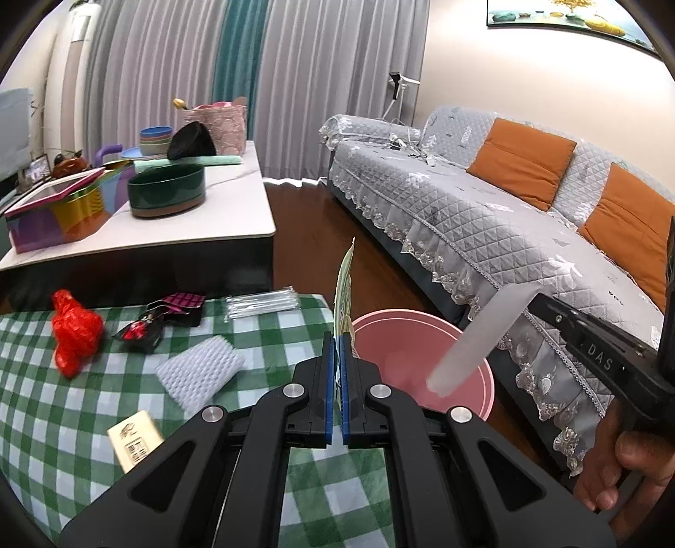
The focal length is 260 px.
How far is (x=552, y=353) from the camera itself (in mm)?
393

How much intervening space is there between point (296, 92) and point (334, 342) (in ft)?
6.928

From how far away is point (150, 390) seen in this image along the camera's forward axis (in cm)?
20.8

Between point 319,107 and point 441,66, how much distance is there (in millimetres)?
1102

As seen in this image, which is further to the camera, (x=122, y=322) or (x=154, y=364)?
(x=122, y=322)

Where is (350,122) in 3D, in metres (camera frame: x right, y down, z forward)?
(0.084, -0.986, 1.474)

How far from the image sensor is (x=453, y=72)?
4.579 ft

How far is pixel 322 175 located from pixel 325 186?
0.428ft

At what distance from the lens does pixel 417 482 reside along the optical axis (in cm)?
4.2

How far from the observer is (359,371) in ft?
0.311

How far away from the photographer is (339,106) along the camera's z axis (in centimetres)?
181.1

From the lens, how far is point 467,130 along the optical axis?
51.05 inches

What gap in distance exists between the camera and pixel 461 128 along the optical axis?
4.384ft

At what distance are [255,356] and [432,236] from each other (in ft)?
2.205

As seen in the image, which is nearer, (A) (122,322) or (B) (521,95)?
(A) (122,322)

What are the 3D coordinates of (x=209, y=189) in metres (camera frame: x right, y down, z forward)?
(-0.252, -0.168, 0.447)

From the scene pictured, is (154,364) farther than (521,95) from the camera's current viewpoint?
No
